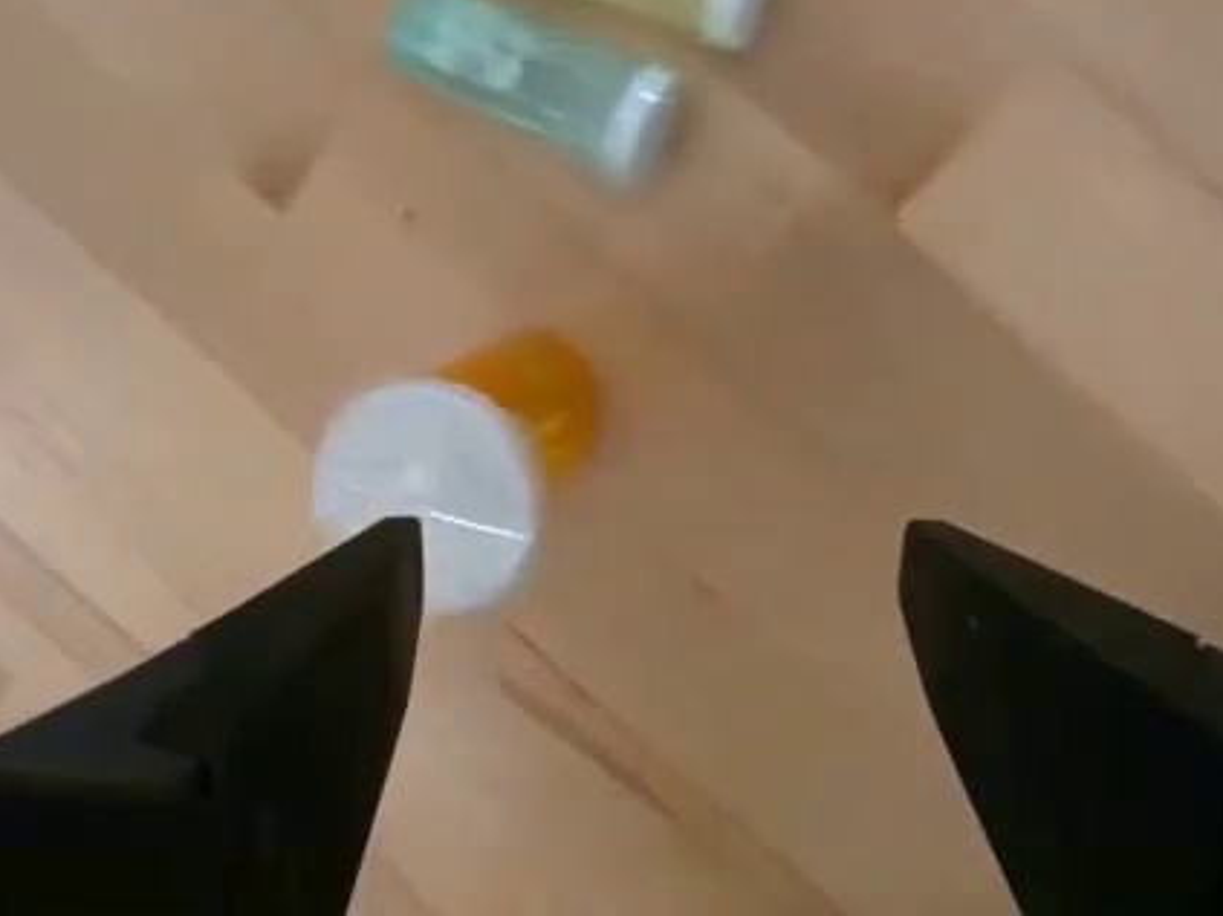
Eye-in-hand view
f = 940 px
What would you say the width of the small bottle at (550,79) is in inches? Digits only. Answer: 0.8
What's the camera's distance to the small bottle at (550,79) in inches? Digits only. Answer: 7.5
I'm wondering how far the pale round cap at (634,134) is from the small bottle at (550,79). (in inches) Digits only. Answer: 0.9
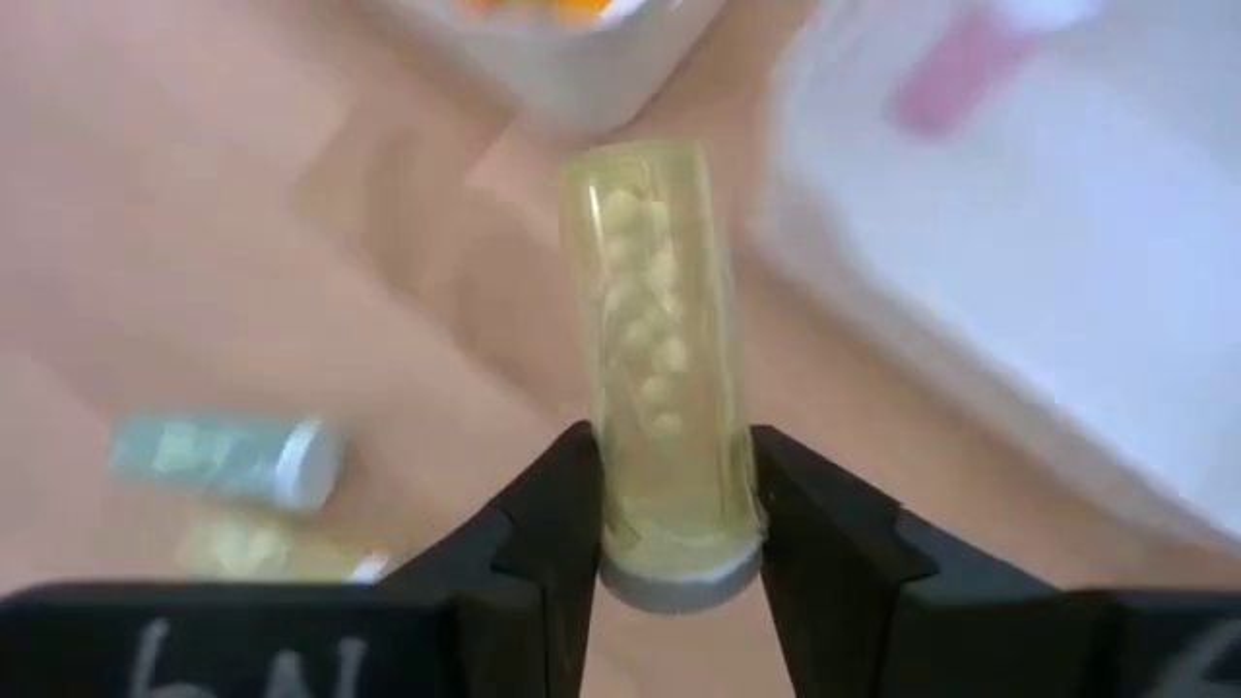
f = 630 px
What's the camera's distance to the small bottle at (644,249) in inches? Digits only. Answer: 4.0
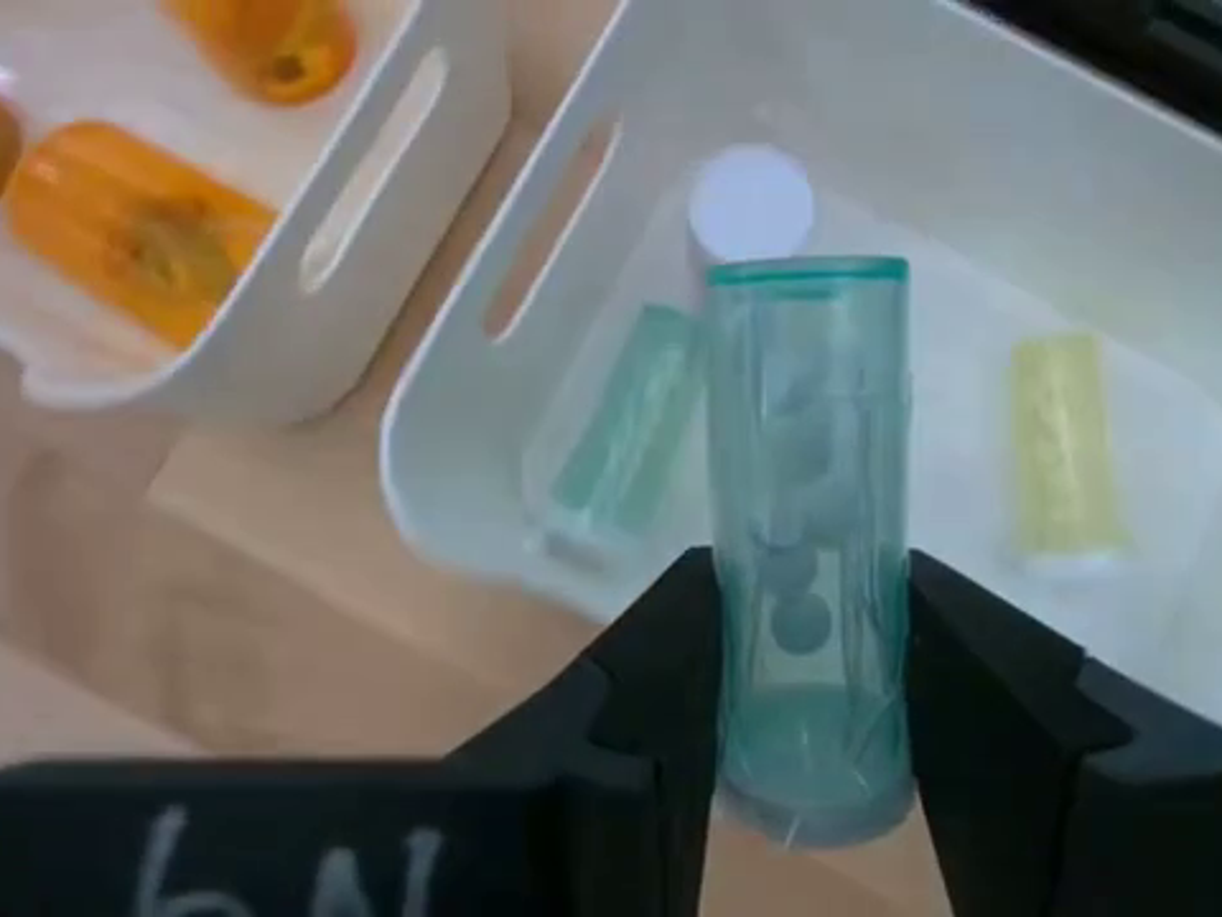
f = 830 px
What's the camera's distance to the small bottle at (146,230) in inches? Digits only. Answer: 7.1
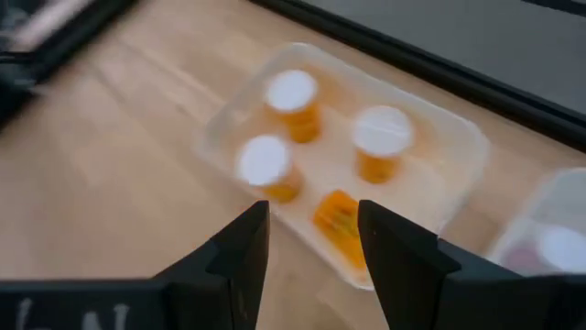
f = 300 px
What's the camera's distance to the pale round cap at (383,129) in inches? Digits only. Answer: 8.9
